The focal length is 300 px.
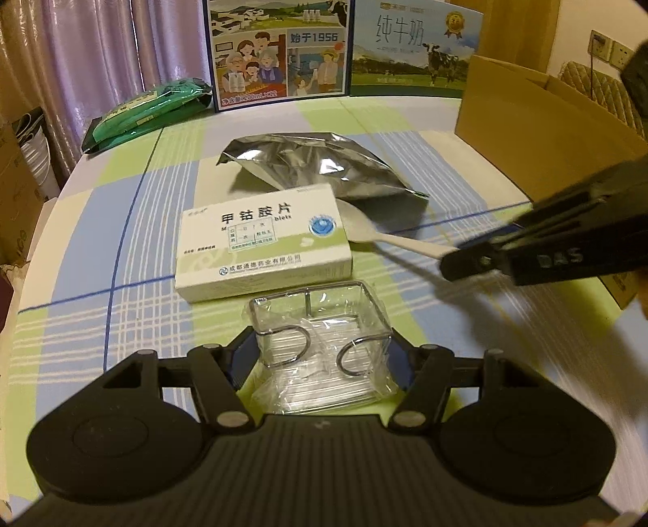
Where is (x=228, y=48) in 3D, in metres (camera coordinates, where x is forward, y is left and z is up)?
(0.346, 0.136, 0.306)

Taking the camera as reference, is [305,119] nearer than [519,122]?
No

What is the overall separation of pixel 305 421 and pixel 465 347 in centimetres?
16.1

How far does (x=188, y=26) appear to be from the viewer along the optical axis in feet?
2.928

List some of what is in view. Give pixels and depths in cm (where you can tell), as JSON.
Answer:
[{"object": "checked cloth", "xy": [121, 251], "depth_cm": 22.9}, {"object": "clear wrapped holder", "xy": [319, 336]}, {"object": "cardboard box", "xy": [538, 134], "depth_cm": 25.1}]

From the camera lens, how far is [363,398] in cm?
15.2

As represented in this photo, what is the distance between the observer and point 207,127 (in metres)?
0.385

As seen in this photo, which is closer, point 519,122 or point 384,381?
point 384,381

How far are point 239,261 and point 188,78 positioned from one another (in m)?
0.395

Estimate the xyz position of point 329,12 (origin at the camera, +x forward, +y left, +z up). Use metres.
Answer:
(0.345, -0.012, 0.373)

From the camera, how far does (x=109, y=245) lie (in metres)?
0.233

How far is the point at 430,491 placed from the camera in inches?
1.51

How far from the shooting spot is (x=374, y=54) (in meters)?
0.416

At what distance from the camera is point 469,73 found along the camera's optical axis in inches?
12.44

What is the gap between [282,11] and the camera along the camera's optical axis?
1.070ft

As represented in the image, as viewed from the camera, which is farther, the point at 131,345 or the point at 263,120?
the point at 263,120

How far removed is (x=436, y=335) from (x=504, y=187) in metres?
0.233

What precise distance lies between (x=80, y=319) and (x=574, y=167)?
477mm
